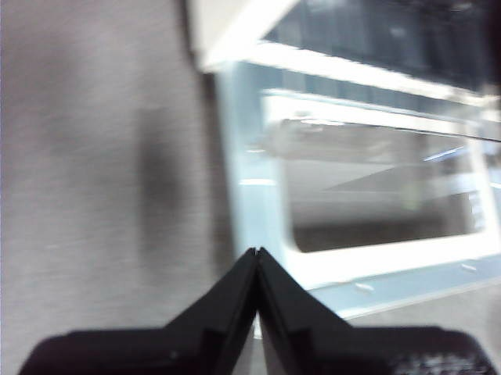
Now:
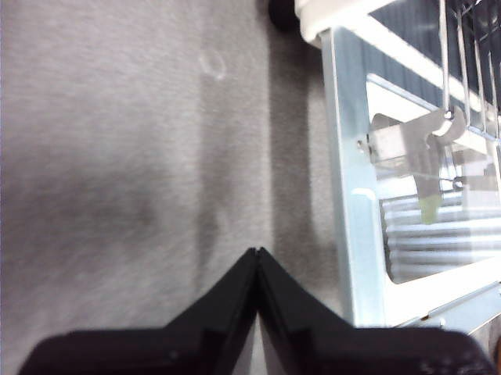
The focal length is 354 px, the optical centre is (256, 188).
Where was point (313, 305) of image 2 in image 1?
on the gripper
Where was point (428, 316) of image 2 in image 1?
[349, 282]
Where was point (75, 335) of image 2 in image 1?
on the gripper
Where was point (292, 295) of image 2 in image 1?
on the gripper
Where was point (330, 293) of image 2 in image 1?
hidden
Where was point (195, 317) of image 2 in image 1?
on the gripper
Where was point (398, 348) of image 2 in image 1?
on the gripper
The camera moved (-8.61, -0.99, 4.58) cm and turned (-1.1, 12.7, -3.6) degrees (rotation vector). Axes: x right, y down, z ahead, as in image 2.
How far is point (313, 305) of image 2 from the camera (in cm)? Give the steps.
Same point in image 1: it moves with the camera, so can't triangulate
Estimated depth ≈ 8.8 cm
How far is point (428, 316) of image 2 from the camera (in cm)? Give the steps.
Same point in image 1: (349, 282)
Lens distortion: small
With the camera's turn undone = (349, 282) rotated by (1.1, -12.7, 3.6) degrees = (263, 275)
Disparity in x = 263 - 428 = -165 px
Pixels from centre = 263 - 256 = 7 px
Depth = (focal length · move right - pixels from centre · move ahead) / disparity = (354 · (-8.61) - 7 · 4.58) / (-165) = (-3047.94 - 32.06) / (-165) = -3080 / (-165) = 18.7 cm
